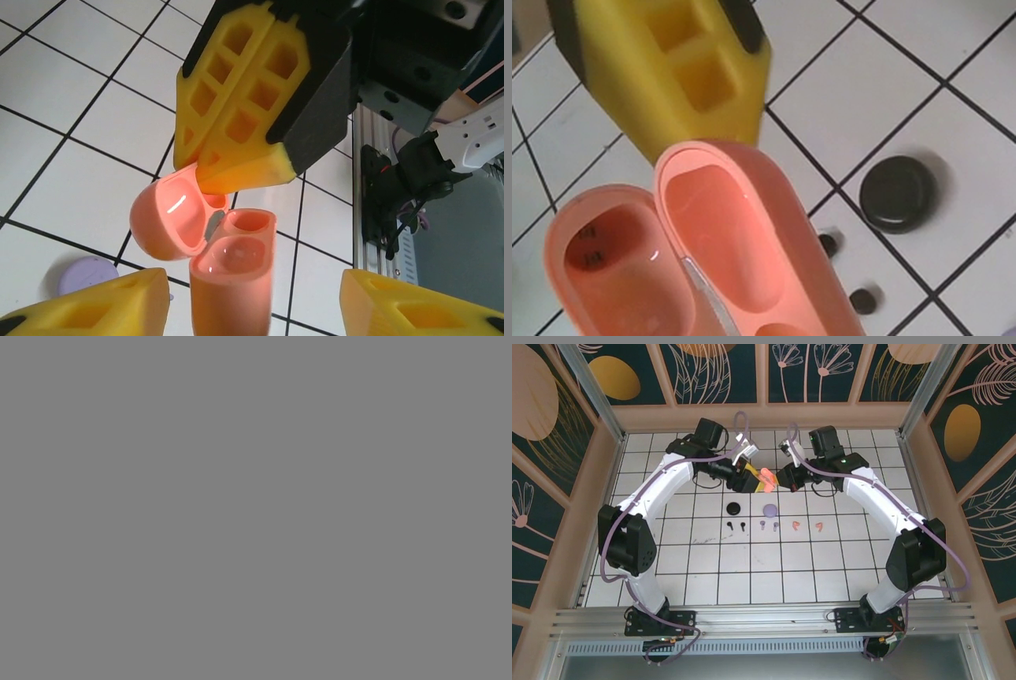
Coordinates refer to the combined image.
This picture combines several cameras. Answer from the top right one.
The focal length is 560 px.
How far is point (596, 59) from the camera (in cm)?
11.1
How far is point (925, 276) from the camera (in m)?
0.328
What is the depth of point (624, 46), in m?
0.098
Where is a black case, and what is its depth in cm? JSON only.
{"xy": [899, 192], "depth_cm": 33.7}
